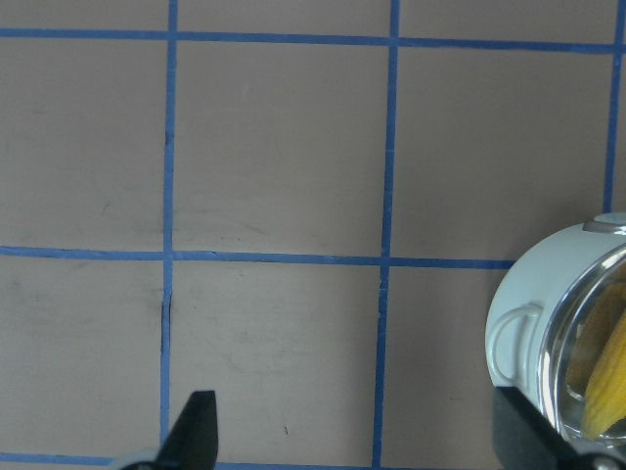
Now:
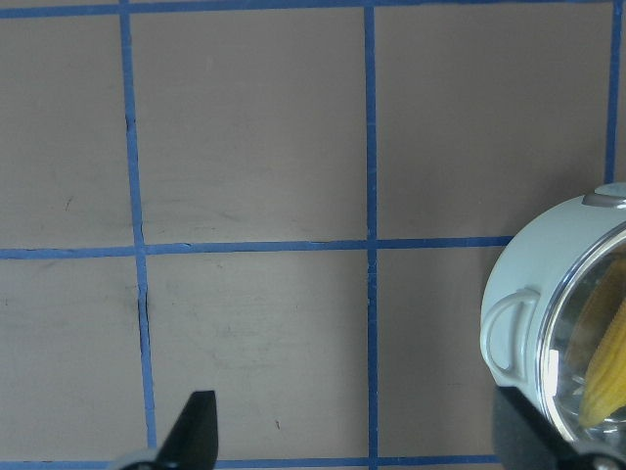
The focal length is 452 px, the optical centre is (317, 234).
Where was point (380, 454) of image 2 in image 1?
[382, 464]
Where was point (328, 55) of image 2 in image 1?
[353, 87]
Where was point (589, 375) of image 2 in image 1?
[589, 390]
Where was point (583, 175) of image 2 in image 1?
[582, 207]
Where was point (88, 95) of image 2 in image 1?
[132, 110]
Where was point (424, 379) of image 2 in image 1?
[428, 393]
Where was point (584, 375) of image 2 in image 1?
[584, 391]
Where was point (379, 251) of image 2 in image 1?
[391, 268]
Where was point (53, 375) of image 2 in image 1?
[75, 371]
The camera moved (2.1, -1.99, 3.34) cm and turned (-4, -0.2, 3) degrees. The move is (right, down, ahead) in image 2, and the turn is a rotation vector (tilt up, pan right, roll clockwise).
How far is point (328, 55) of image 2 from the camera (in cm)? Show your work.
Same point in image 1: (353, 87)
Lens distortion: small
Corrected for the turn = (353, 87) rotated by (4, 0.2, -3) degrees = (347, 49)
Disparity in x = 347 - 328 = 19 px
Pixels from centre = 347 - 317 = 30 px
Depth = (focal length * move right - pixels from centre * move ahead) / disparity = (452 * 2.1 - 30 * 3.34) / 19 = (949.2 - 100.2) / 19 = 849 / 19 = 44.7 cm
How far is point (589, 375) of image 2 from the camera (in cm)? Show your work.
Same point in image 1: (589, 390)
Lens distortion: small
Corrected for the turn = (589, 390) rotated by (4, 0.2, -3) degrees = (592, 342)
Disparity in y = 342 - 375 = -33 px
Pixels from centre = 342 - 234 = 108 px
Depth = (focal length * move down - pixels from centre * move ahead) / disparity = (452 * (-1.99) - 108 * 3.34) / (-33) = (-899.48 - 360.72) / (-33) = -1260.2 / (-33) = 38.2 cm
